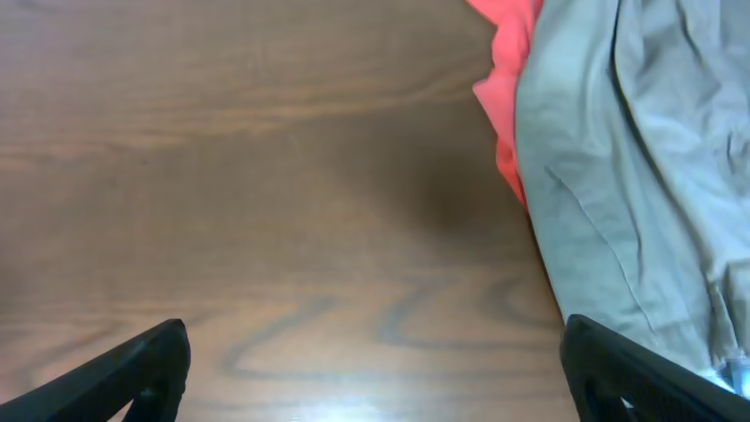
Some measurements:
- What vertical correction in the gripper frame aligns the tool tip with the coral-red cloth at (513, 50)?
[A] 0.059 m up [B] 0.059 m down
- [A]
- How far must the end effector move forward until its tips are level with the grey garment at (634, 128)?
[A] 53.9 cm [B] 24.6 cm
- [B]
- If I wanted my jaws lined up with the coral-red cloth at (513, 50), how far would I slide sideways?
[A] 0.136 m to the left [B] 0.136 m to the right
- [B]
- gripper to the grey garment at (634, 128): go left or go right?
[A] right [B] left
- [A]
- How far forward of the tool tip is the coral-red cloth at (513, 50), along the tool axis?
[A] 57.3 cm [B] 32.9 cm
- [B]
